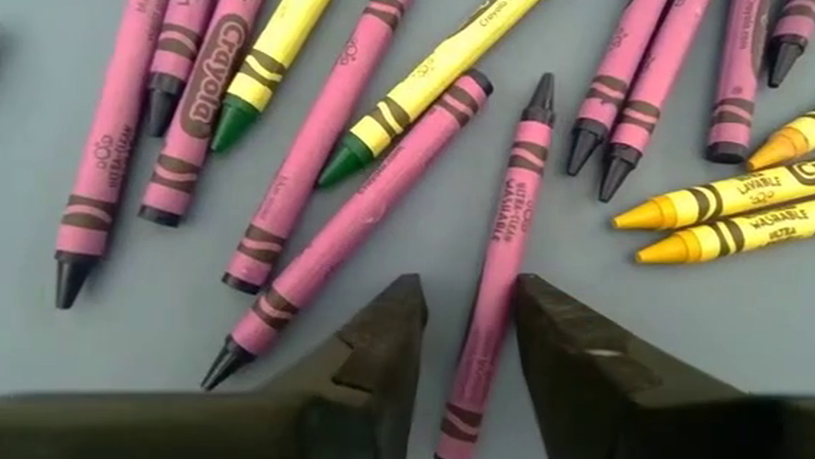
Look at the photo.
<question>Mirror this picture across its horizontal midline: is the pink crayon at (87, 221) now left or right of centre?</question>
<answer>left</answer>
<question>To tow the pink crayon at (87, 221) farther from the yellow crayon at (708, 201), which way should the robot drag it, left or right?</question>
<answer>left</answer>
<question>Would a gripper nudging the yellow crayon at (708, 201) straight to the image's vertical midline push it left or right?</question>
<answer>left</answer>
